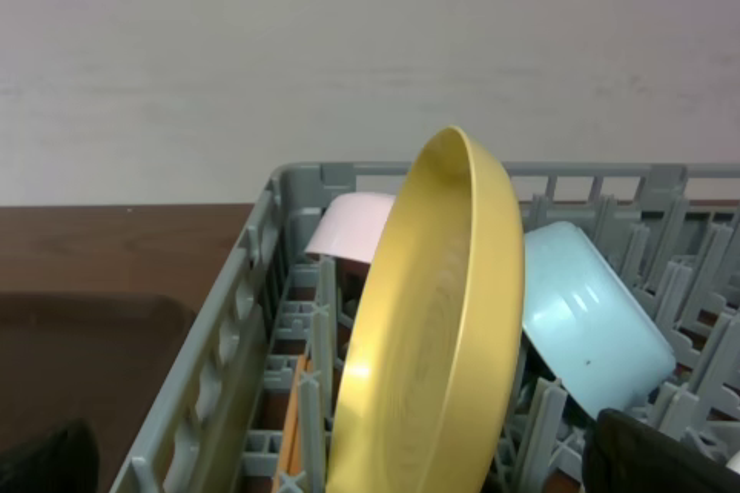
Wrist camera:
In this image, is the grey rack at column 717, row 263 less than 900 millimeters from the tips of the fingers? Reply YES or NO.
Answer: YES
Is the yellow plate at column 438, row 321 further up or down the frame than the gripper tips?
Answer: up
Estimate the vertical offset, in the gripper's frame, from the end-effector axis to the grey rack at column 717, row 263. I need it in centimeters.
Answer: 7.3 centimeters down
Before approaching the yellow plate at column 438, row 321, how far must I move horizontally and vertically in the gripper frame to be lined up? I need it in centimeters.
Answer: 4.8 centimeters to the right; 4.5 centimeters down
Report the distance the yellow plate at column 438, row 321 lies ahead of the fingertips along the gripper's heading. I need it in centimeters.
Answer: approximately 13.0 centimeters
